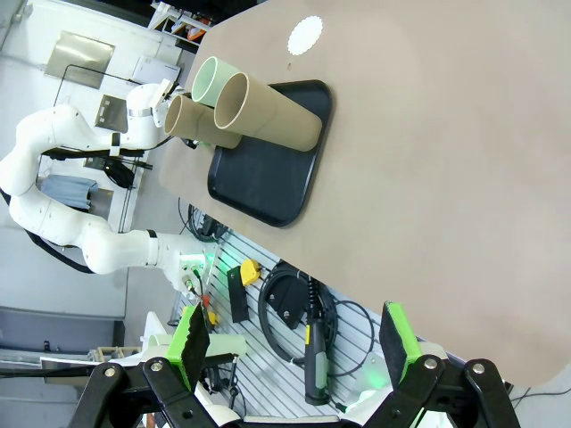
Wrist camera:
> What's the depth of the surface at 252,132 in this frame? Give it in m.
about 0.445 m
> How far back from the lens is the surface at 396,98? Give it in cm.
about 41.0 cm
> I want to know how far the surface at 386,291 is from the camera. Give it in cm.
about 38.8 cm
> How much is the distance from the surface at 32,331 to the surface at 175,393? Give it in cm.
about 561.0 cm
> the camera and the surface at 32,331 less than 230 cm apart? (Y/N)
N
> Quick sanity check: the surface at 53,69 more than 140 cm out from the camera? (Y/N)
Y
